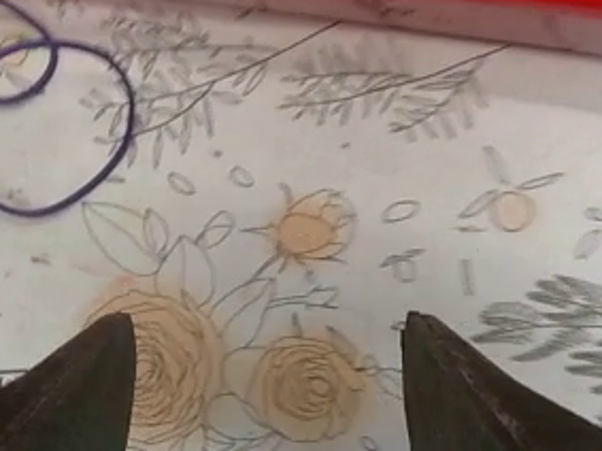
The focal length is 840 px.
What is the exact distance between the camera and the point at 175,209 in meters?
0.209

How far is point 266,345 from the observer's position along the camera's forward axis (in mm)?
206

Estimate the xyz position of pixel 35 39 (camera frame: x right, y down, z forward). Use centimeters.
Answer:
(-6.8, -4.7, 21.1)

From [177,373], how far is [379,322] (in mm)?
52

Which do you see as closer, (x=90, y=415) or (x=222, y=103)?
(x=90, y=415)

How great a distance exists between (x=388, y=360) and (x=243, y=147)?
0.205ft

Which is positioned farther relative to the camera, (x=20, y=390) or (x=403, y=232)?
(x=403, y=232)

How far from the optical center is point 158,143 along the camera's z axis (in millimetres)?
209

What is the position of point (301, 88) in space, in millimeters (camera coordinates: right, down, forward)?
(0, -33, 203)

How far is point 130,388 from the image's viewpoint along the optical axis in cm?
14.3

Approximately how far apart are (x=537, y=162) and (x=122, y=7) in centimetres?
10.9

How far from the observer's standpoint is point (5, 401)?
0.329 feet

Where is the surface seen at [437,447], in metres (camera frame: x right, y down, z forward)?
(0.020, 0.032, 0.121)

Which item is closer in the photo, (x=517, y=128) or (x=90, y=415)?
(x=90, y=415)

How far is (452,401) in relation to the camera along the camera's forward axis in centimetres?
11.0

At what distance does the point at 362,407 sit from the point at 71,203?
3.50 inches

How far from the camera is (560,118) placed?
194 millimetres

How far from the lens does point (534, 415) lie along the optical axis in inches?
3.85

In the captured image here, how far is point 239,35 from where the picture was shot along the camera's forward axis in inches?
8.08

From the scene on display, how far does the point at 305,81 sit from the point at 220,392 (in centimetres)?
7.9

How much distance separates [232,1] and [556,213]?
9.3 centimetres
